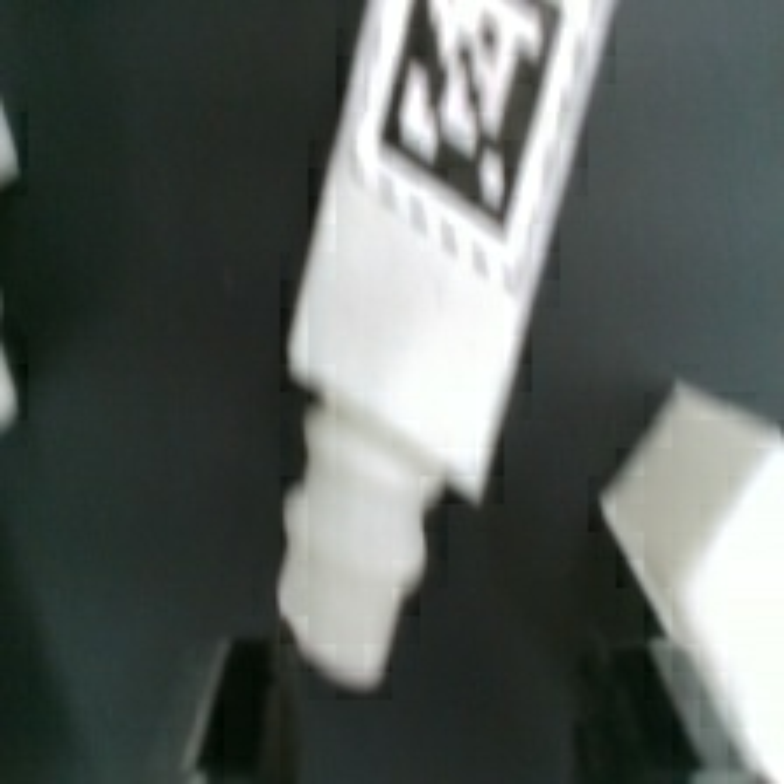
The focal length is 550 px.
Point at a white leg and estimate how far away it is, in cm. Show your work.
Pixel: (414, 316)
Opposite edges: (299, 295), (519, 354)
Size in pixels = √((519 − 299)² + (354 − 295)²) = 228 px
Real size ≈ 3.2 cm
Distance = focal length × real size / size in pixels = 550 × 3.2 / 228 = 7.7 cm
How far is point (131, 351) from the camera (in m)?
0.111
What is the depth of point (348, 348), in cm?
8.0
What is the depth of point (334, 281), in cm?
8.0
